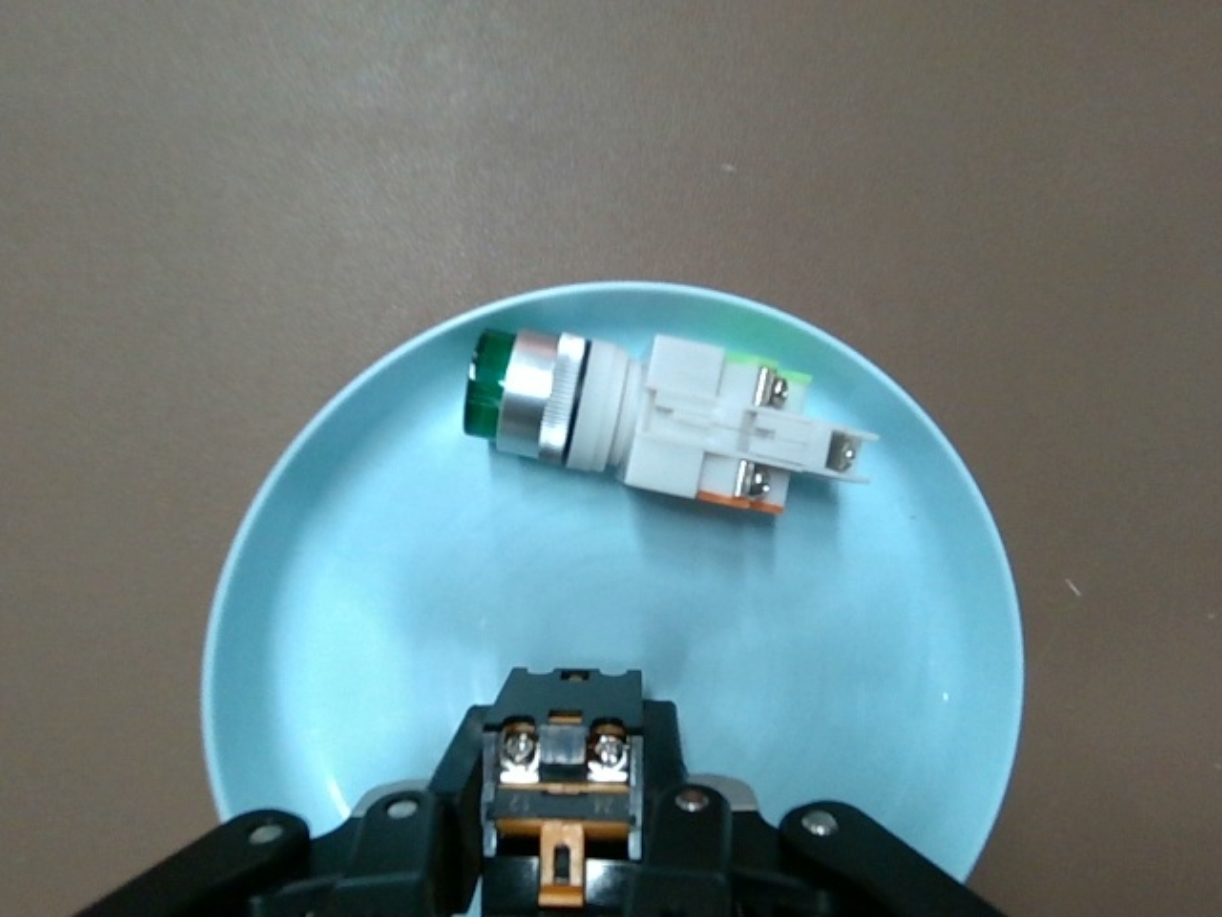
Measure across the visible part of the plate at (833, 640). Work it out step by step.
True span ≈ 17.6 cm
Edges: (235, 540), (1014, 595)
Apparent span = sqrt((1014 - 235)^2 + (595 - 540)^2) = 781 px
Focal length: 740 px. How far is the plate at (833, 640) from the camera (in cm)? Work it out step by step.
Depth = focal length * true span / apparent span = 740 * 17.6 / 781 = 16.7 cm
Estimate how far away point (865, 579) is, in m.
0.182
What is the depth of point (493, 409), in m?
0.150
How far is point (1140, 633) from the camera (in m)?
0.194
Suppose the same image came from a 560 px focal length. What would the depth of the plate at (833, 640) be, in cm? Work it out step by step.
Depth = focal length * true span / apparent span = 560 * 17.6 / 781 = 12.6 cm
